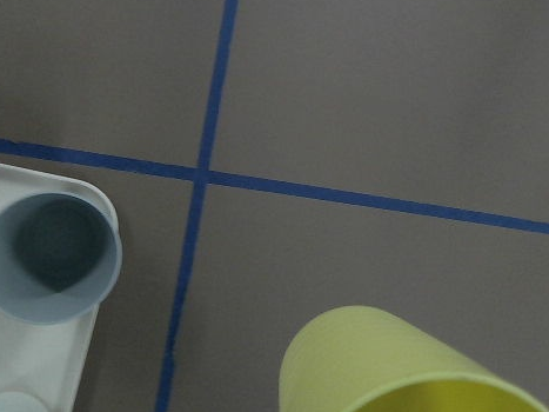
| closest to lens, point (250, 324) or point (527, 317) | point (250, 324) |
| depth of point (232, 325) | 42.5 centimeters |
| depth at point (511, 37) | 48.0 centimeters |
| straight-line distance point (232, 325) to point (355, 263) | 11.2 centimeters |
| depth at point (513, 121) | 48.7 centimeters |
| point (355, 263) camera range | 45.2 centimeters |
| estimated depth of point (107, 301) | 39.5 centimeters |
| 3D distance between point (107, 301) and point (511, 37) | 40.2 centimeters |
